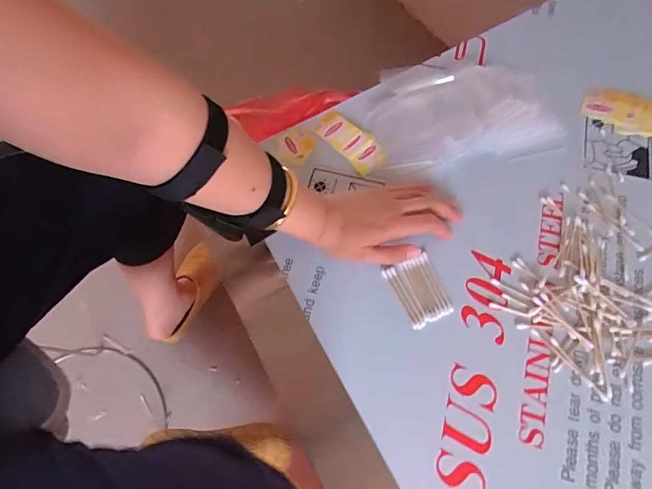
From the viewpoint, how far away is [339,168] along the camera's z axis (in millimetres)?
505

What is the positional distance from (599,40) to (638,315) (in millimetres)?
524

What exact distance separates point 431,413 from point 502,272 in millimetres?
185

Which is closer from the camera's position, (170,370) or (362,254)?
(362,254)

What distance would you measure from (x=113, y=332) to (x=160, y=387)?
0.556ft

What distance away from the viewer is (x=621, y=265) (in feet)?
1.496

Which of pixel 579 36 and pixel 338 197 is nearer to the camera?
pixel 338 197

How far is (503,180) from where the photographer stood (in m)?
0.496

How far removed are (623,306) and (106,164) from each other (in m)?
0.500

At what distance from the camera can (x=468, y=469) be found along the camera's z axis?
15.13 inches

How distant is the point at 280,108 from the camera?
2.606 feet

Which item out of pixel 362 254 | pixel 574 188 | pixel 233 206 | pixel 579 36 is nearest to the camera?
pixel 233 206

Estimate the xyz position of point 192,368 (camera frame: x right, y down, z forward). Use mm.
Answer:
(-288, 264, 871)

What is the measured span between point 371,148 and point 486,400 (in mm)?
308

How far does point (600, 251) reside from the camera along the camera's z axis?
0.462m

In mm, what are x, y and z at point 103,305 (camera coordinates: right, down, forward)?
(-500, 138, 909)

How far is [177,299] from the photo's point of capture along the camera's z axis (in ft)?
2.690

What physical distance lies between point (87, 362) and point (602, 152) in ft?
3.262

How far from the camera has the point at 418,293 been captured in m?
0.443

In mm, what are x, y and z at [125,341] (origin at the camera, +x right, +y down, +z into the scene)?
(-445, 216, 898)

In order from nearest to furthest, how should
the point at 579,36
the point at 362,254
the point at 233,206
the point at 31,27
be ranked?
the point at 31,27, the point at 233,206, the point at 362,254, the point at 579,36

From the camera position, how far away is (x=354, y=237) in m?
0.438

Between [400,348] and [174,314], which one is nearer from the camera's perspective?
[400,348]
